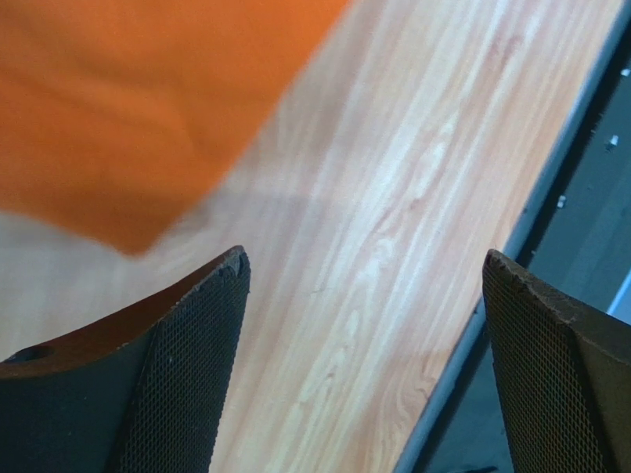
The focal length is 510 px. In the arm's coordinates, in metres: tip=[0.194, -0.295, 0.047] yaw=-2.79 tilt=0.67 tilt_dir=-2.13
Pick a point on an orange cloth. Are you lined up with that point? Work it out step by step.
Orange cloth: at (89, 40)
Where the gripper would land if it went straight down: (303, 207)
Offset right in the image ≈ -0.055 m
Offset up in the image ≈ 0.064 m
Image right, in the arm's axes = (cos(yaw), sin(yaw)) = (cos(-2.79), sin(-2.79)) = (-0.939, -0.344)
Image up, in the arm's axes = (-sin(yaw), cos(yaw)) = (0.344, -0.939)
Move = offset right × image right + offset up × image up = -0.055 × (-0.939, -0.344) + 0.064 × (0.344, -0.939) = (0.074, -0.041) m
Goal = tip + move = (0.194, -0.295) + (0.074, -0.041) = (0.268, -0.336) m
Distance to move = √(0.074² + (-0.041)²) = 0.085 m
Lined up (within 0.02 m)? 0.085 ≥ 0.02, so no
